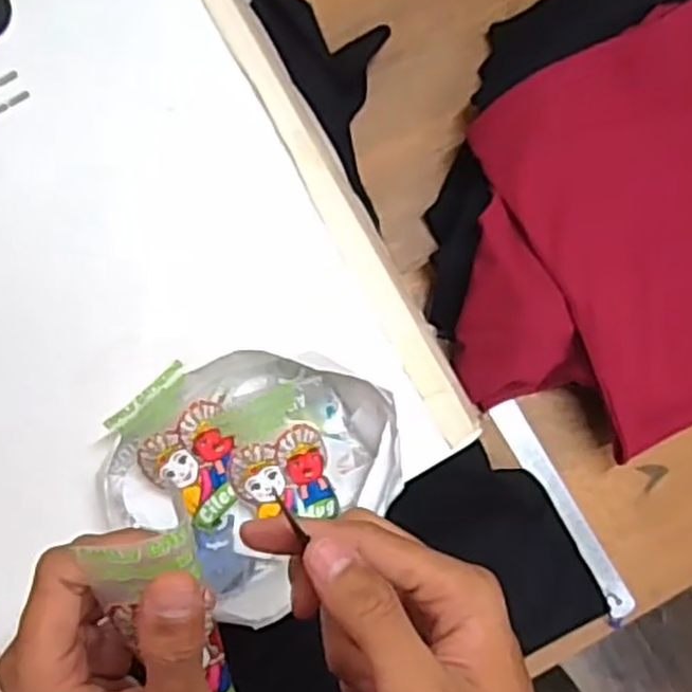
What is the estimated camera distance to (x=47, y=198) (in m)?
0.559

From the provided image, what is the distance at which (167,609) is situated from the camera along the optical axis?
22.3cm

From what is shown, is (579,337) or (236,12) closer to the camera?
(236,12)

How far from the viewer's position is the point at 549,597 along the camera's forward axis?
714 millimetres

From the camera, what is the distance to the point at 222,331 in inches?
22.79

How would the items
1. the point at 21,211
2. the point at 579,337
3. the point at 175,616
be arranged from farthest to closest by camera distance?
the point at 579,337
the point at 21,211
the point at 175,616

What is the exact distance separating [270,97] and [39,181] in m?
0.169

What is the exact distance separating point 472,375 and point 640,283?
0.507 feet

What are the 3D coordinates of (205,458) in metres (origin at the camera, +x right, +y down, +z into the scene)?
(-0.092, 0.074, 0.501)

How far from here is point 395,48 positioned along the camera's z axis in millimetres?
788

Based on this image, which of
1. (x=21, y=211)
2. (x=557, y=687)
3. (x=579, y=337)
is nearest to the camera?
(x=21, y=211)

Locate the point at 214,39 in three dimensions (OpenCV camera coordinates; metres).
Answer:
(-0.093, -0.203, 0.586)

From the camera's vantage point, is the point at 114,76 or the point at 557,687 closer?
the point at 114,76

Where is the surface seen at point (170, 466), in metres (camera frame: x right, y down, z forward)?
(-0.113, 0.078, 0.493)

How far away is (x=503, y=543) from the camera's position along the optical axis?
0.717m

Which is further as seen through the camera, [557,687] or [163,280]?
[557,687]

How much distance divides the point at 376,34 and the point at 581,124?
0.197 metres

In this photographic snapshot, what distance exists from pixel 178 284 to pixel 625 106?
1.339 feet

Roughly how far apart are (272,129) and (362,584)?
0.404 meters

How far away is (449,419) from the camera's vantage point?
0.568m

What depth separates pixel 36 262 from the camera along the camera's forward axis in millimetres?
554

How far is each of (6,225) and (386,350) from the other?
0.276m

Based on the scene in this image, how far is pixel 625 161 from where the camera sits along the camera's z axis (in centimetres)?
71.8
